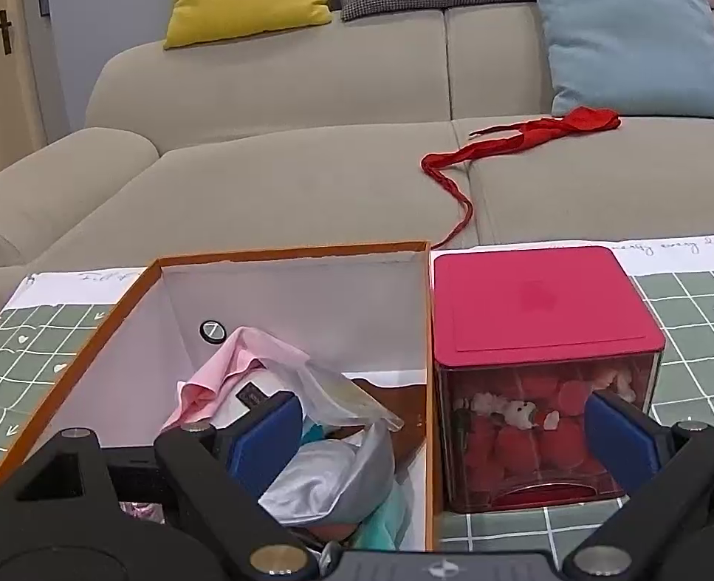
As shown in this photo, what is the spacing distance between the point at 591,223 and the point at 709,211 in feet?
0.600

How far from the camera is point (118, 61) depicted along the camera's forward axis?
4.368 ft

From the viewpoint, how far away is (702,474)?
0.240 ft

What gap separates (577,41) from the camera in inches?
40.57

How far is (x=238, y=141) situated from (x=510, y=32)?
2.219 feet

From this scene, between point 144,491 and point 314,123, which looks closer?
point 144,491

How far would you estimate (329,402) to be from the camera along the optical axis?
36.6 centimetres

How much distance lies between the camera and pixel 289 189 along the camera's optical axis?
86.5 centimetres

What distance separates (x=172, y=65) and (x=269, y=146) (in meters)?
0.434

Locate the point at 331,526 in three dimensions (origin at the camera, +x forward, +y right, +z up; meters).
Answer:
(0.268, -0.016, -0.121)

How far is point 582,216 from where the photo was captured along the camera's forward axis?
0.671 meters

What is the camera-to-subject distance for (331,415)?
36.3cm

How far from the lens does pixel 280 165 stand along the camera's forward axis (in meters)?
0.986

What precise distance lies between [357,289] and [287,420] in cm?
27.1

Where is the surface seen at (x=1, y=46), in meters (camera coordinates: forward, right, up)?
(2.311, -1.980, 1.253)

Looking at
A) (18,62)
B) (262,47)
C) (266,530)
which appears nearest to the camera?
(266,530)

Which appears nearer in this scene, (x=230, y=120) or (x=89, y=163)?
(x=89, y=163)
